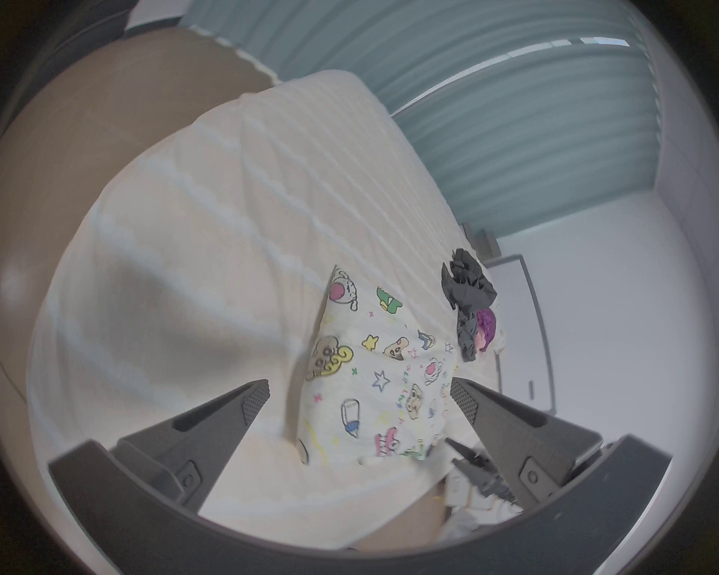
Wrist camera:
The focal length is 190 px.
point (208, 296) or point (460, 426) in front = point (208, 296)
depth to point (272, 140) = 21.9 cm
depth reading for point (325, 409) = 13.8 cm
